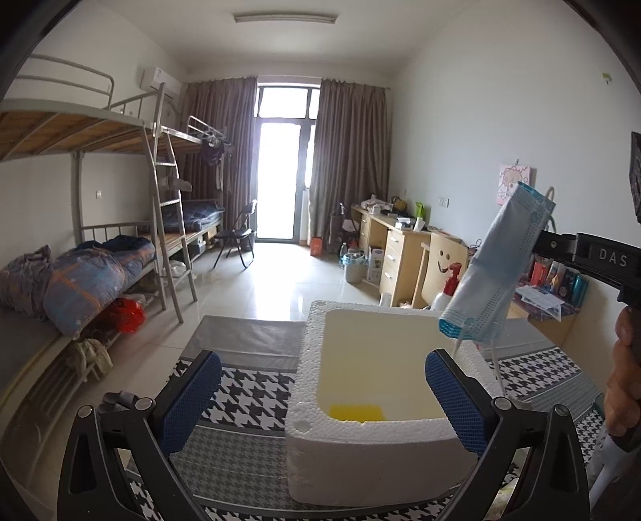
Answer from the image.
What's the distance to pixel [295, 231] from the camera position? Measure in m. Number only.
3.93
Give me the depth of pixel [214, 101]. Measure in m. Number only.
2.81
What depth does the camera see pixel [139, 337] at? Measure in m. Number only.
1.38
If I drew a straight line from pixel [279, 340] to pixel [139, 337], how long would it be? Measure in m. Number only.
1.56
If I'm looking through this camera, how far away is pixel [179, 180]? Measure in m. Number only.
1.59
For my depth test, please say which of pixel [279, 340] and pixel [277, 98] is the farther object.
pixel [277, 98]
